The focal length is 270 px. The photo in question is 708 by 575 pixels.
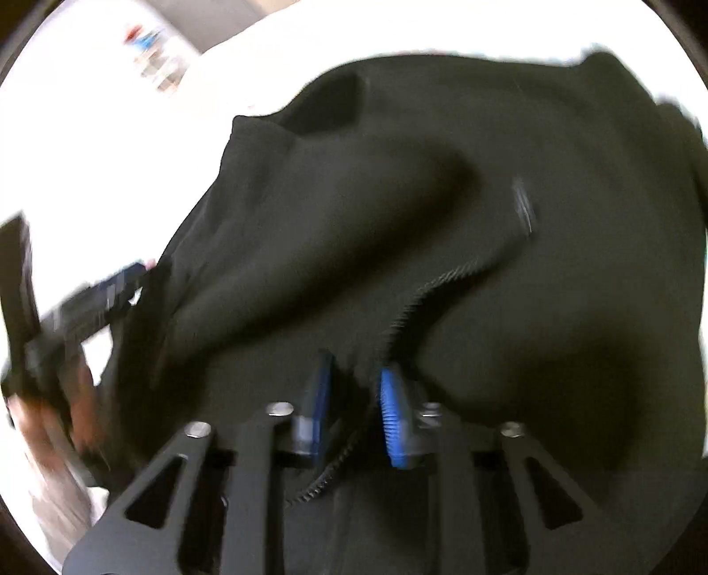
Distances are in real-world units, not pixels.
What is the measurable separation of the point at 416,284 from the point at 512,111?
143 mm

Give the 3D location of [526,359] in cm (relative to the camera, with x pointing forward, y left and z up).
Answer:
(10.1, -7.7, -2.9)

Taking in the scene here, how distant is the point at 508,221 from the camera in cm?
12.0

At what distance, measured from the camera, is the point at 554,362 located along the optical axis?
96 mm

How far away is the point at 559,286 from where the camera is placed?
10.4cm

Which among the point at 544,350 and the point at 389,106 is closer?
the point at 544,350

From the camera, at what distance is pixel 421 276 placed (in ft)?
0.418

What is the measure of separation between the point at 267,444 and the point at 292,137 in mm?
195

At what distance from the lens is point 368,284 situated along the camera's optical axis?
133 mm

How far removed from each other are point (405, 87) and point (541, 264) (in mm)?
157

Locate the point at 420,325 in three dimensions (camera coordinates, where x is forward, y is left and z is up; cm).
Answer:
(12.1, -3.1, -1.4)

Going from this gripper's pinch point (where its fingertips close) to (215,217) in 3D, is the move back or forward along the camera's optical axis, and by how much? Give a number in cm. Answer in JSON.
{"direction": "forward", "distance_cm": 4.9}

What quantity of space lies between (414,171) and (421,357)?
0.094 m

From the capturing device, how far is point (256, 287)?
0.141 metres

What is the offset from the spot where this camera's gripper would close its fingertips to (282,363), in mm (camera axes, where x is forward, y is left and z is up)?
(9, 39, 0)

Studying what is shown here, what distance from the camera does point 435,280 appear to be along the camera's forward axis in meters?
0.124

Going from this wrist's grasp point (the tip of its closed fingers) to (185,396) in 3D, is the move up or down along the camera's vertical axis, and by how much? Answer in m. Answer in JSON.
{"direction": "down", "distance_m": 0.033}

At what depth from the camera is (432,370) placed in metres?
0.114

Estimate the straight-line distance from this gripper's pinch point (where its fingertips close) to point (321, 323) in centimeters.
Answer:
2.9

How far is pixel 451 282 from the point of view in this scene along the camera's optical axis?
0.396 feet

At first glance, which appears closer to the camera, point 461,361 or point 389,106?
point 461,361

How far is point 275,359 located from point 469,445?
0.107 metres

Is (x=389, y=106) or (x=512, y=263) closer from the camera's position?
(x=512, y=263)

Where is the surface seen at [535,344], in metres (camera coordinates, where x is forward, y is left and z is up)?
(0.101, -0.082, -0.022)
